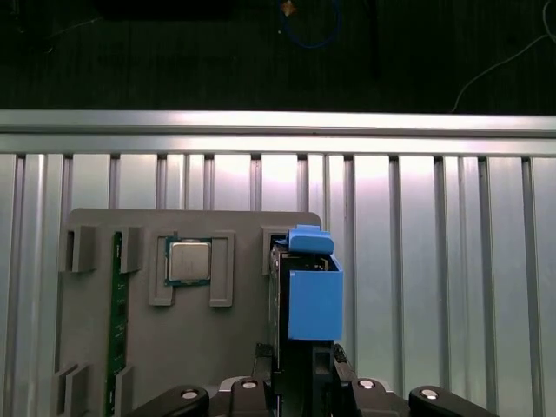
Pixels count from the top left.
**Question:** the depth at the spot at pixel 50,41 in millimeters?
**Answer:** 1104mm.

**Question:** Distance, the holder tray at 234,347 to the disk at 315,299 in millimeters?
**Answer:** 173mm.

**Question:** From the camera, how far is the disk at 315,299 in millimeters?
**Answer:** 127mm.

